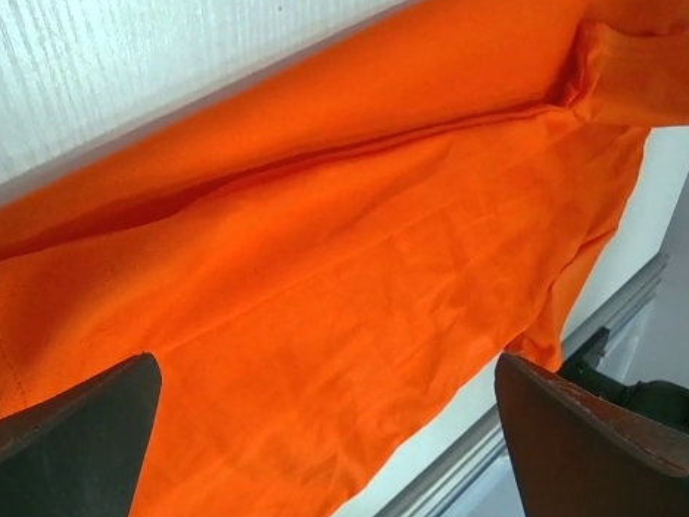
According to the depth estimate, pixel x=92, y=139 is 7.2in from the camera.
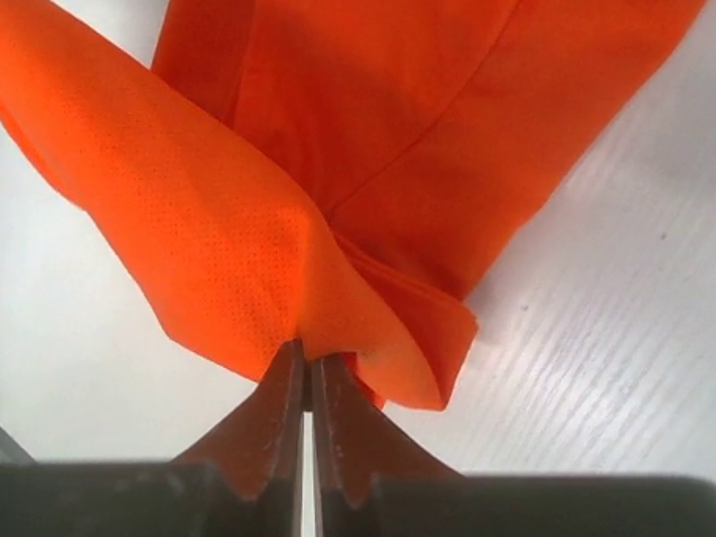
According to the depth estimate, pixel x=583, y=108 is 8.1in from the camera.
